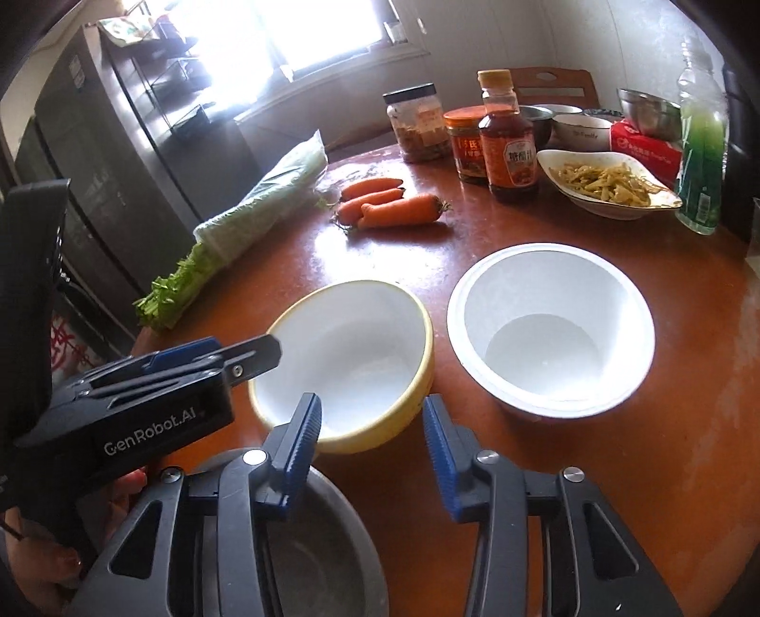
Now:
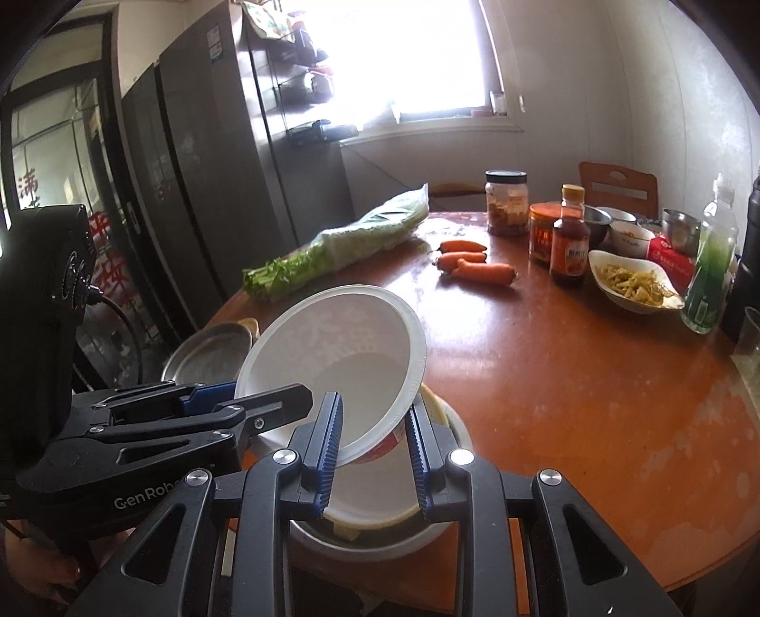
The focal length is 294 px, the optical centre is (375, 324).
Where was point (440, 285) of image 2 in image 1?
[350, 244]
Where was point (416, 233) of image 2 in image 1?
[318, 188]
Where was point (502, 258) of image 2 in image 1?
[426, 189]
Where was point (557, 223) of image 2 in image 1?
[483, 122]
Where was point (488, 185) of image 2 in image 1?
[390, 108]
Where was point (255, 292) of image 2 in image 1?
[151, 323]
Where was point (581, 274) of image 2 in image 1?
[533, 182]
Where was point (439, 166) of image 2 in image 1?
[345, 113]
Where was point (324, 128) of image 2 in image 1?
[209, 112]
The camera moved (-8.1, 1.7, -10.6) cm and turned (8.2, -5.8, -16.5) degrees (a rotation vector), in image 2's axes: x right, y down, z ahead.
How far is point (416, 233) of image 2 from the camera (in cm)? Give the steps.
Same point in image 1: (318, 188)
Lens distortion: too large to triangulate
Depth ≈ 66.7 cm
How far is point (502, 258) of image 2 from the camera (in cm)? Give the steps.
Same point in image 1: (426, 189)
Lens distortion: too large to triangulate
Depth ≈ 49.2 cm
